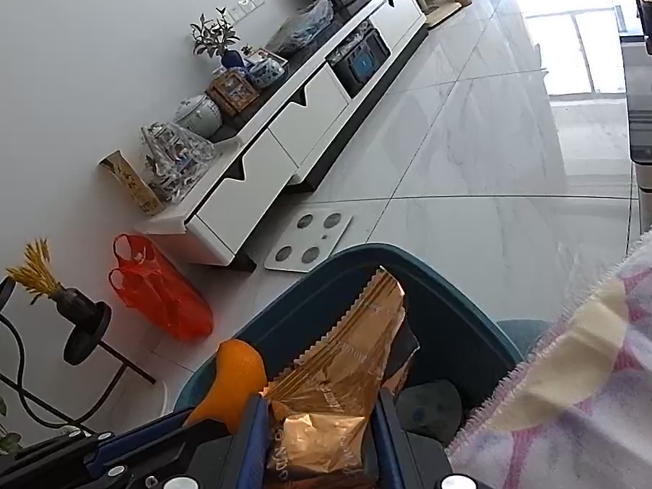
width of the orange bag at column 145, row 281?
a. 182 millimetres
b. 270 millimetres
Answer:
a
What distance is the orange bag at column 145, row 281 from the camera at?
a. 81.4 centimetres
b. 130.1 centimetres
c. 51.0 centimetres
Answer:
b
